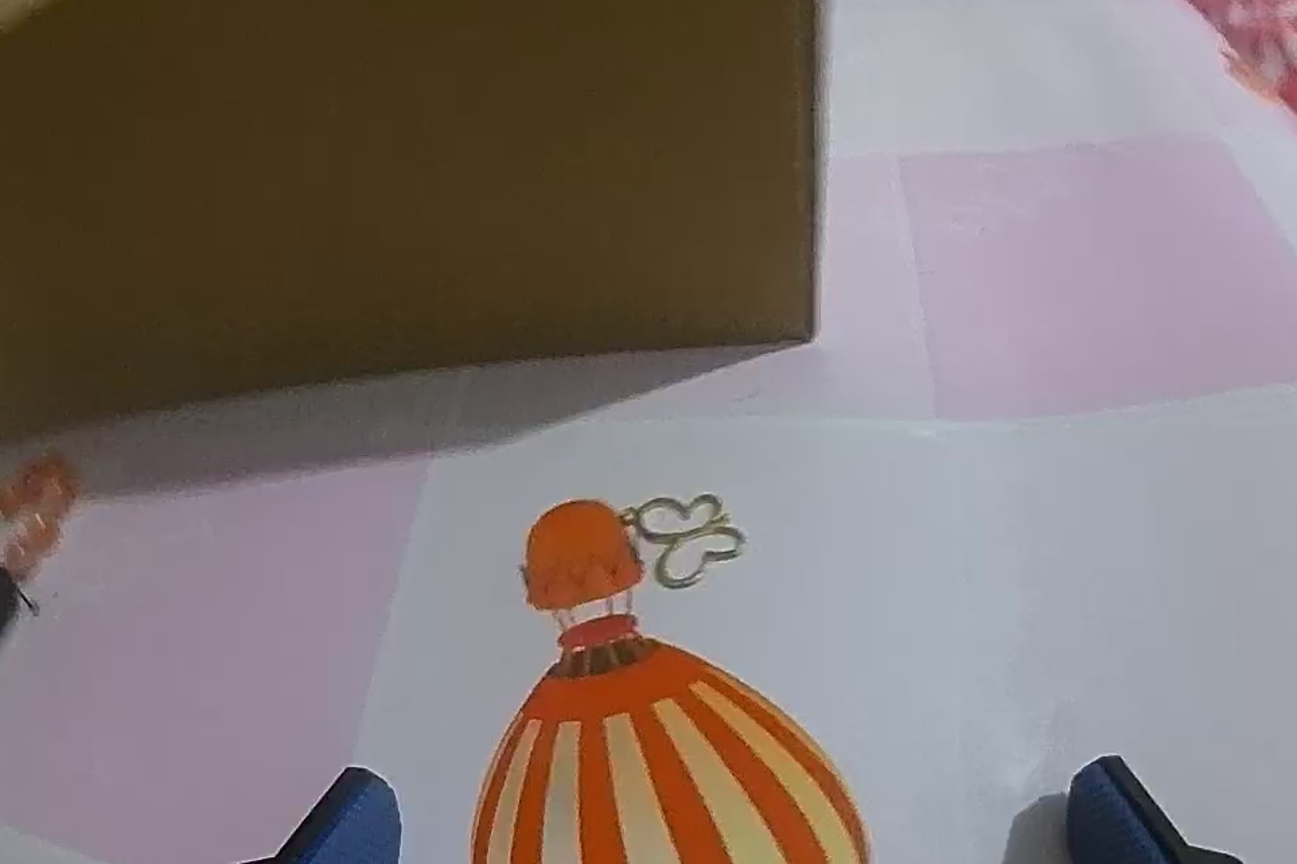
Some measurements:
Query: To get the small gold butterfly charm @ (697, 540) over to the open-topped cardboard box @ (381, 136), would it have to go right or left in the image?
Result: left
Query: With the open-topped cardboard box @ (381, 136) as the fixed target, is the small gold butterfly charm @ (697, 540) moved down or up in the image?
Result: up
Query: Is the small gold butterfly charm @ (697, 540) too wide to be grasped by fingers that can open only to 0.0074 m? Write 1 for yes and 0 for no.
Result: 1
